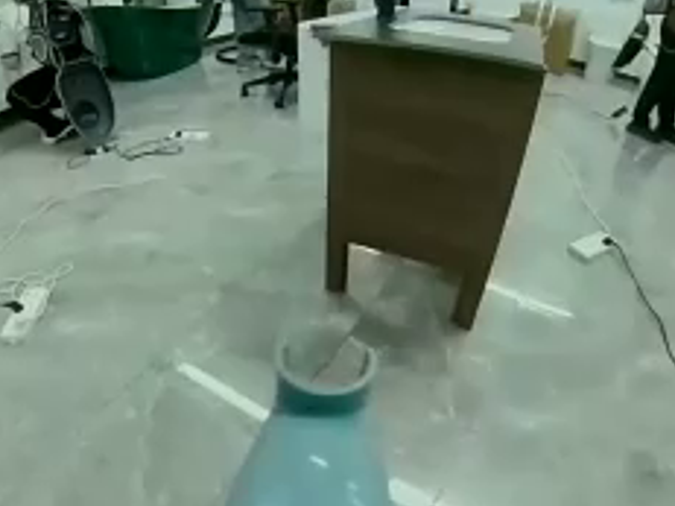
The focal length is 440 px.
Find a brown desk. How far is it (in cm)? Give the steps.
Pixel: (422, 162)
Opposite edges: (326, 155), (517, 180)
Apparent span = sqrt((517 - 326)**2 + (180 - 155)**2) = 193 px
True span ~ 45.9 cm
Distance from the camera = focal length * true span / apparent span = 440 * 45.9 / 193 = 104.6 cm
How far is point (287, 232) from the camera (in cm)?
163.9
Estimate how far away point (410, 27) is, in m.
1.014
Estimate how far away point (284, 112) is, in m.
2.661
